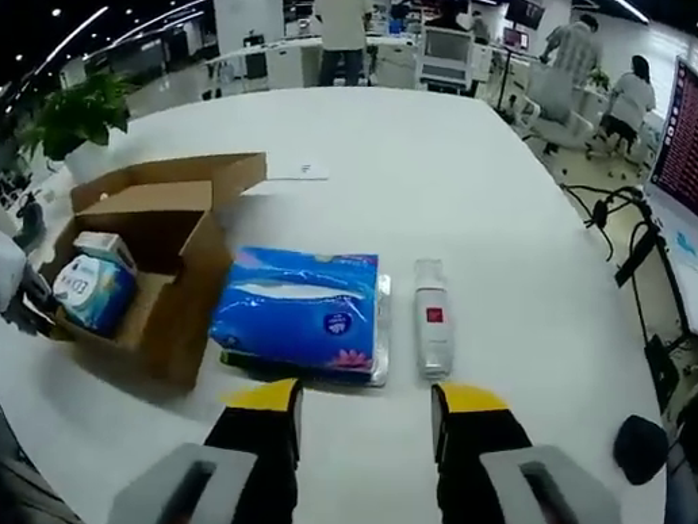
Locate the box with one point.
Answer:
(173, 271)

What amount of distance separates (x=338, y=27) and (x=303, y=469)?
277.8 centimetres

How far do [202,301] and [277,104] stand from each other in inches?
27.78

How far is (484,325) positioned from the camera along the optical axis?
0.263 m

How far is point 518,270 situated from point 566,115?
2536mm

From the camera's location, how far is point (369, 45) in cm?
223.1

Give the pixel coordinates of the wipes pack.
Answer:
(95, 291)

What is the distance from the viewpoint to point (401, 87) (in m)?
2.493

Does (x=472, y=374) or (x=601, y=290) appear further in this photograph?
(x=601, y=290)

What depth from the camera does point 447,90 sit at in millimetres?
2191

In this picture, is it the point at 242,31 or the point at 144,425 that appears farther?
the point at 242,31

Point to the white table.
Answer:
(445,168)

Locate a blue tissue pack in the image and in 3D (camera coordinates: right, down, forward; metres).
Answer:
(295, 306), at (-0.041, 0.034, 0.213)

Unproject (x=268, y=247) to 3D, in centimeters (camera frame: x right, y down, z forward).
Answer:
(-10.0, -1.8, 34.6)

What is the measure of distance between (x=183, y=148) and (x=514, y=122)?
10.022 ft

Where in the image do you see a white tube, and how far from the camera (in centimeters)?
(432, 318), 23.8 centimeters

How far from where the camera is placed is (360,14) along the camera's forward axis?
175.3cm

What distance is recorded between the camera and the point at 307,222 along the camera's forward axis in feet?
1.223

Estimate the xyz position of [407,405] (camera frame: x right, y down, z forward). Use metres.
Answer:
(0.049, 0.122, 0.217)

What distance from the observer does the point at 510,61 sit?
7.706 feet

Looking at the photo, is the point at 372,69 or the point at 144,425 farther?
the point at 372,69

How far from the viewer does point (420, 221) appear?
36.9 centimetres
